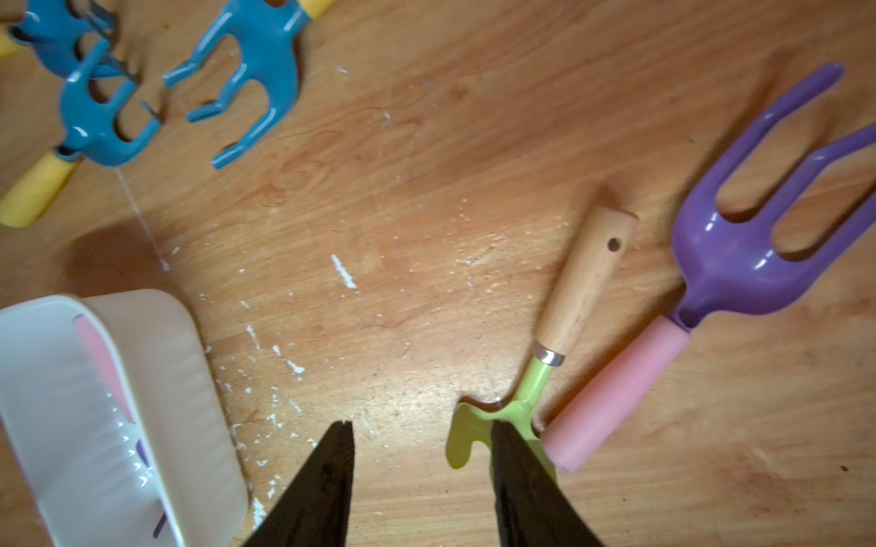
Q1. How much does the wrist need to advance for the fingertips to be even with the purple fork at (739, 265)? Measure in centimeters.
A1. 8.3 cm ahead.

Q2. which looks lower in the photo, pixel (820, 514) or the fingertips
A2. In the photo, pixel (820, 514) appears lower than the fingertips.

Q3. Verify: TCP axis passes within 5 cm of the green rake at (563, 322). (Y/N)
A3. N

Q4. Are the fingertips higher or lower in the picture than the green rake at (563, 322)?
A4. The fingertips are lower in the picture.

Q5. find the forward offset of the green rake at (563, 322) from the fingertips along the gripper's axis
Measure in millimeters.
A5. Around 79 mm to go.

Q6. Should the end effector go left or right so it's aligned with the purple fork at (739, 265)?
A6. Looks like right.

